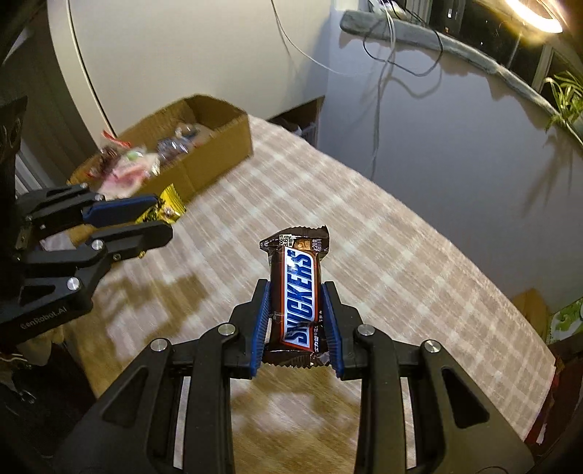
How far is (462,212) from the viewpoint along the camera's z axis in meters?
0.526

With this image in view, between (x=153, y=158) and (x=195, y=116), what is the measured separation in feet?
0.437

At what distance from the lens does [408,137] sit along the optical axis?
54.2 cm

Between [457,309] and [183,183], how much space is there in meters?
0.322

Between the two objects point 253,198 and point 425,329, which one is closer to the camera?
point 425,329

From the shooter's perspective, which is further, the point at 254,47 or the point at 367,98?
the point at 367,98

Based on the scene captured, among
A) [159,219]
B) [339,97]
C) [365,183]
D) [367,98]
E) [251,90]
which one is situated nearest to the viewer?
[159,219]

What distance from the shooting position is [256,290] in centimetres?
10.6

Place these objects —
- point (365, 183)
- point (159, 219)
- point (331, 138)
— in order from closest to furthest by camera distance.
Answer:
point (159, 219), point (365, 183), point (331, 138)

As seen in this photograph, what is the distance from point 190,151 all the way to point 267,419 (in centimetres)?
26.1

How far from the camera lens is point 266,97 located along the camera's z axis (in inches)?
20.59

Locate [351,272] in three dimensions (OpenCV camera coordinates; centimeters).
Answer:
(5.5, 4.0, 20.4)

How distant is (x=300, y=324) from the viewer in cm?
10.5

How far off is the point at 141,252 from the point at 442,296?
25.7 centimetres

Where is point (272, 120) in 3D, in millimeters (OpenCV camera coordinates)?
(-76, -392, 731)

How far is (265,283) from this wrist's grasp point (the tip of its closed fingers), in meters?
0.024

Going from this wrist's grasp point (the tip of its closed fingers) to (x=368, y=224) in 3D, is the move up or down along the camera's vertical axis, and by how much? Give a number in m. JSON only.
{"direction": "up", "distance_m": 0.043}

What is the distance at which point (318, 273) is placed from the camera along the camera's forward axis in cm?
11.9

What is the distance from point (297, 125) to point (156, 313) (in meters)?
0.754

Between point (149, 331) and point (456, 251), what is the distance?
337 mm

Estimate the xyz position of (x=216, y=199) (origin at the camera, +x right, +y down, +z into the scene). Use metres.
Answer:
(-0.090, -0.036, 0.252)

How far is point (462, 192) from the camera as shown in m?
0.496

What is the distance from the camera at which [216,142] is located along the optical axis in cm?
22.8

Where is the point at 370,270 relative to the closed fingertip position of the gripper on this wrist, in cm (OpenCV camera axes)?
(7.2, 0.2, 7.5)

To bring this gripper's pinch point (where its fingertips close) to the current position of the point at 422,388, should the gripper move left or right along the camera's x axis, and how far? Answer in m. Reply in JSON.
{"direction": "right", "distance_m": 0.042}

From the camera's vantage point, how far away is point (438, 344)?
6.4 centimetres

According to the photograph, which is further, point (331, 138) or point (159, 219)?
point (331, 138)
